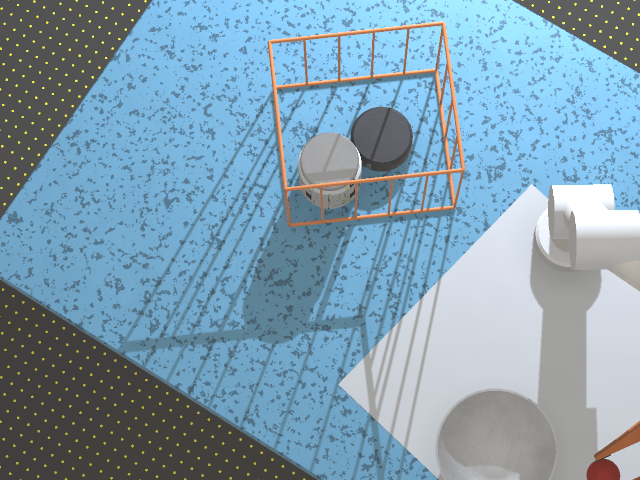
Estimate depth: the spot at pixel column 570, row 19. Answer in meters. Reply in plain English. -> Depth: 3.15 m.
Check whether the distance from the camera to the spot at pixel column 510, row 398 exceeds 1.3 m. True or false? -> True.
From the camera, how far is the can at column 382, row 138? Answer in meters. Reply in plain English. -> 2.40 m.
